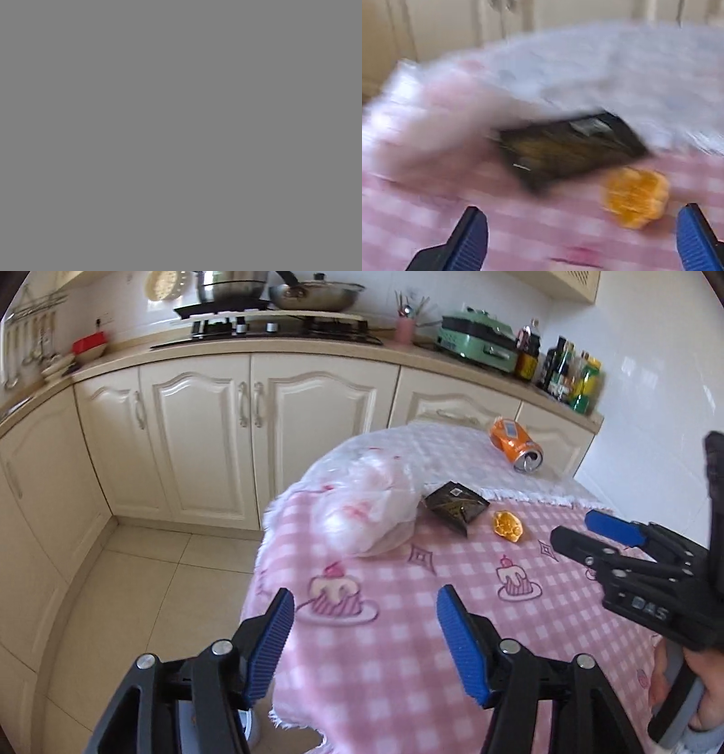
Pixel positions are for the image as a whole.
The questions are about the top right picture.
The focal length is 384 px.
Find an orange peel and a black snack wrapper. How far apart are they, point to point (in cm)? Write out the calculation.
Orange peel: pixel (634, 198), depth ~ 22.3 cm
Black snack wrapper: pixel (572, 148), depth ~ 24.9 cm
Offset across the image ~ 4.7 cm
Depth offset = 24.9 - 22.3 = 2.6 cm
Straight-line distance = sqrt(offset across the image**2 + depth offset**2) = sqrt(4.7**2 + 2.6**2) = 5.4 cm
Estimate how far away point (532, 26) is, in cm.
88.3
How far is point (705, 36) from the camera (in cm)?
40.1
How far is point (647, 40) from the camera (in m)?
0.387
